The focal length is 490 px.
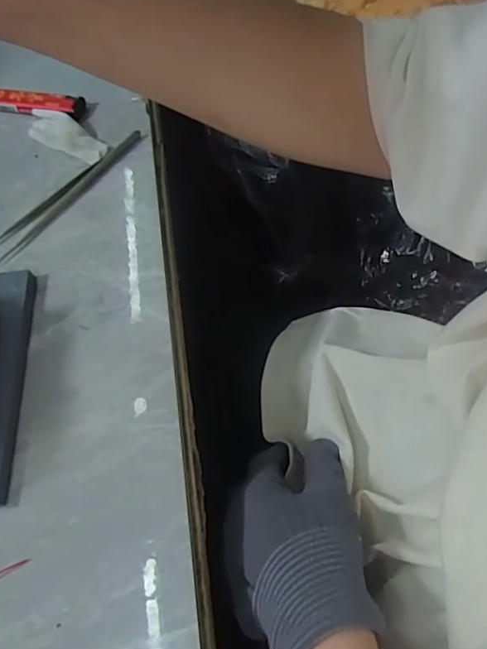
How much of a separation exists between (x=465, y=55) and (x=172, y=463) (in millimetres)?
237

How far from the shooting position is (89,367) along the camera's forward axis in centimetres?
29.0

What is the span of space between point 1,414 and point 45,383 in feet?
0.09

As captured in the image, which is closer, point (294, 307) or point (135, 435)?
point (135, 435)

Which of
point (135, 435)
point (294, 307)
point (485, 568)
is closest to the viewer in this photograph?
point (485, 568)

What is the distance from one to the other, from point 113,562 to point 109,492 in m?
0.03

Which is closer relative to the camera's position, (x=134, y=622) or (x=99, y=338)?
(x=134, y=622)

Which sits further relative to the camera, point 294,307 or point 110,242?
point 294,307

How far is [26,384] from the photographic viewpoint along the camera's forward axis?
290mm

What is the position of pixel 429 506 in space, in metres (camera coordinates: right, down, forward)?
(0.100, 0.098, 0.266)

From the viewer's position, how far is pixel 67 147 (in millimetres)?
358

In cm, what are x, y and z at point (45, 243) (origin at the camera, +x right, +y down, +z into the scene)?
(-13.3, -5.4, 32.9)

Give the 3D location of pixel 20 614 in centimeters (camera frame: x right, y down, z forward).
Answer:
(-10.7, 13.9, 24.2)

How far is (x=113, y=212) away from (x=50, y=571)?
21.9 centimetres

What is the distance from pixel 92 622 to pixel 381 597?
148 mm

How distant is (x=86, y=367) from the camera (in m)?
0.29

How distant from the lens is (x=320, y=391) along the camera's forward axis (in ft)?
1.11

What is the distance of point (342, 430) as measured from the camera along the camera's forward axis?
12.62 inches

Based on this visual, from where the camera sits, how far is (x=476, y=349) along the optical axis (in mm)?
279

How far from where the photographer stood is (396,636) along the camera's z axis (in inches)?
10.05

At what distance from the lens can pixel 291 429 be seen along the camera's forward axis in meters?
0.35

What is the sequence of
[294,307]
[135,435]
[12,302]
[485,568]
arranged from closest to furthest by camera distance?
[485,568] → [135,435] → [12,302] → [294,307]

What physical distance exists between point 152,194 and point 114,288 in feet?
0.25
